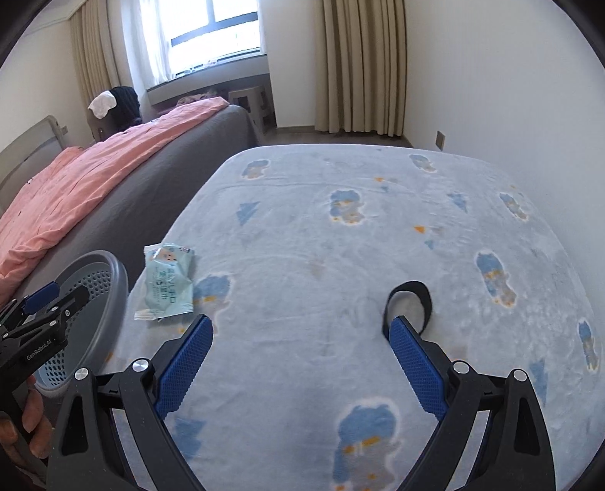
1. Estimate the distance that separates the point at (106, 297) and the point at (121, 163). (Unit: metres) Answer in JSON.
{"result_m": 0.380}
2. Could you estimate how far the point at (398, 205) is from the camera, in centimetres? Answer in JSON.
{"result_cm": 32.8}
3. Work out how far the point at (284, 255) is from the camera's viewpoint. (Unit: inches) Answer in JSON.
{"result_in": 10.8}
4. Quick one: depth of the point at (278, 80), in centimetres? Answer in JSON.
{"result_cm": 158.3}
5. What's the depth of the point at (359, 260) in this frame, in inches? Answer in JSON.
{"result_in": 10.2}
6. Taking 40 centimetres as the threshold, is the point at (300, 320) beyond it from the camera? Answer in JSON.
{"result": false}
